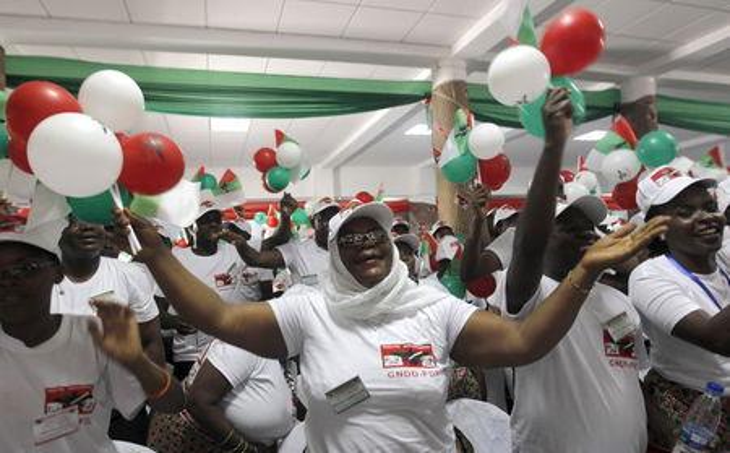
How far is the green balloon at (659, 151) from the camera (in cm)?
294.6
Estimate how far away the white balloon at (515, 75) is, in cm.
152.1
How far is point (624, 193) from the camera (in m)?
2.939
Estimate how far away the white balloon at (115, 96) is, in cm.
144.2
